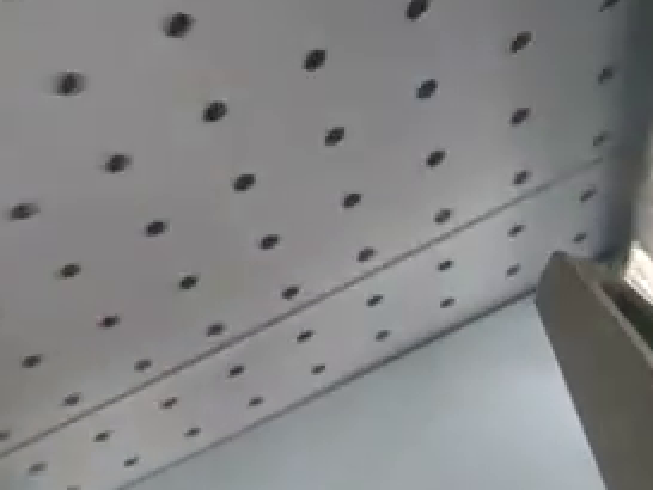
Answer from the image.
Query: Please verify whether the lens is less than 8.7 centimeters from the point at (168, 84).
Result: no
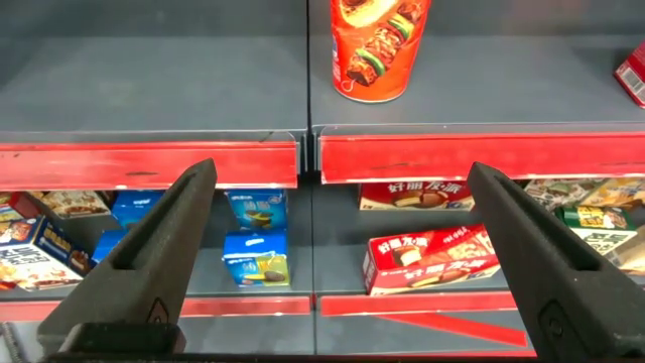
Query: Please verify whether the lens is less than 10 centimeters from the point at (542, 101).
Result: no
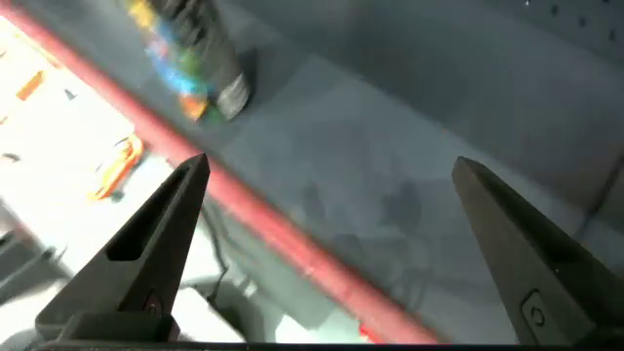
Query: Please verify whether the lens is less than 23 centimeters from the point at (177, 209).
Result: yes
